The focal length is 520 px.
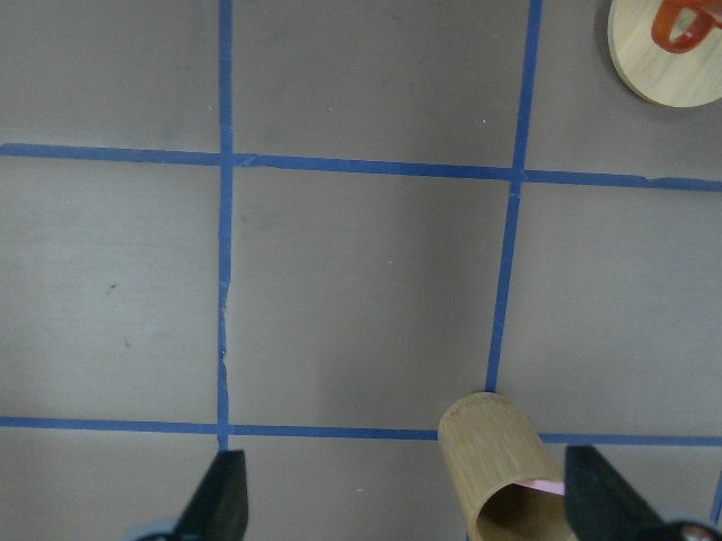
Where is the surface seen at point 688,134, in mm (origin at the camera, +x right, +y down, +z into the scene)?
(269, -113, 432)

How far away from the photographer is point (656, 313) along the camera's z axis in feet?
1.530

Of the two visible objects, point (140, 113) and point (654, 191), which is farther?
point (654, 191)

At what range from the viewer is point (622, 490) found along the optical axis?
118 millimetres

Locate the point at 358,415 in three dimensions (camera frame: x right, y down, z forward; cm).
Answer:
(-0.5, 13.2, 47.9)

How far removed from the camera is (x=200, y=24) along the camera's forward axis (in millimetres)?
401

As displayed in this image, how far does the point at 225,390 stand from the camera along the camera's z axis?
18.47 inches

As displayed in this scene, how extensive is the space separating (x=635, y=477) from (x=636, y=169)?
293 millimetres

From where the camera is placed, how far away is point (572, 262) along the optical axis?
45.3cm

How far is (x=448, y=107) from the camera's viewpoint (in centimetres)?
42.1

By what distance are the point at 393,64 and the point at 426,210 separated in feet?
0.388

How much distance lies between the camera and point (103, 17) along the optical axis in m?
0.398

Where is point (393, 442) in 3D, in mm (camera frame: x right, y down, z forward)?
(28, 159, 486)

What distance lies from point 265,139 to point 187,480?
32.0 cm

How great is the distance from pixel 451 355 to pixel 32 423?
38.2cm

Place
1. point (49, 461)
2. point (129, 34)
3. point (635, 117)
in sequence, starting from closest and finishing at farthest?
point (129, 34) → point (635, 117) → point (49, 461)

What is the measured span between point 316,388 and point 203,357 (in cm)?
10.3

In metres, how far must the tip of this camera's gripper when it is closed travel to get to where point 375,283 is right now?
0.295

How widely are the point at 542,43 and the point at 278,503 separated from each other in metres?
0.464

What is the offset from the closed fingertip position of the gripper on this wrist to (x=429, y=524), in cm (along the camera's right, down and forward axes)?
(5.2, 18.8, 34.7)

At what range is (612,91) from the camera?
1.386ft

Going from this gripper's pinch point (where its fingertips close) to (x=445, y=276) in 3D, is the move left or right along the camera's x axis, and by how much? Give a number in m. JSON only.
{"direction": "right", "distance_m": 0.059}

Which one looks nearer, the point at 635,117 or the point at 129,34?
the point at 129,34

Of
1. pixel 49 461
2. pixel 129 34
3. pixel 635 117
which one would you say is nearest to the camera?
pixel 129 34

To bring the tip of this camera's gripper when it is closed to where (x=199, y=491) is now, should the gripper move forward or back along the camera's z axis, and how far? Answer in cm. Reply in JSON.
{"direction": "back", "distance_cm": 3.8}

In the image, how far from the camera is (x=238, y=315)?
454mm

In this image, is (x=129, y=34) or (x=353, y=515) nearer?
(x=129, y=34)
